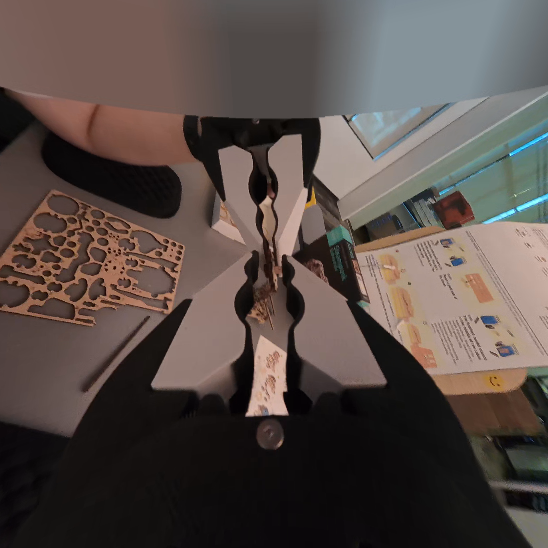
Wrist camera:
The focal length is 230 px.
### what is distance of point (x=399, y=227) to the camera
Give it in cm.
361.5cm

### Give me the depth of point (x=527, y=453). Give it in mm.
4249mm

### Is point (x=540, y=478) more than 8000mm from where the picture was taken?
no

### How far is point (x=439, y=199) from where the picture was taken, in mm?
3555mm

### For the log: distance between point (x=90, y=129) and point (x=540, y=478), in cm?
719.2cm

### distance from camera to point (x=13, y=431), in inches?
7.6in

